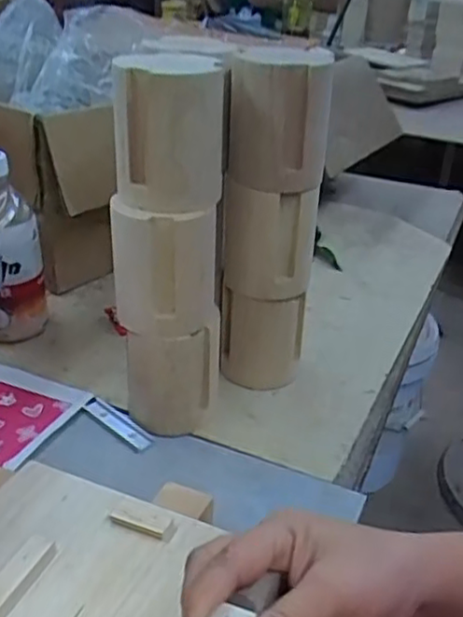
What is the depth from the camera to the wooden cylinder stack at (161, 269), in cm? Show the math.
Opposite edges: (168, 54), (163, 436)
True size across the line of sight ≈ 30.3 cm
Size in the image = sqrt((168 - 163)^2 + (436 - 54)^2) = 382 px
Focal length ≈ 670 px
Depth = focal length * true size / size in the image = 670 * 30.3 / 382 = 53.1 cm
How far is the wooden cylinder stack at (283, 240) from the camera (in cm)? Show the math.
Opposite edges: (283, 48), (263, 391)
True size across the line of sight ≈ 29.6 cm
Size in the image = sqrt((283 - 263)^2 + (391 - 48)^2) = 344 px
Depth = focal length * true size / size in the image = 670 * 29.6 / 344 = 57.7 cm
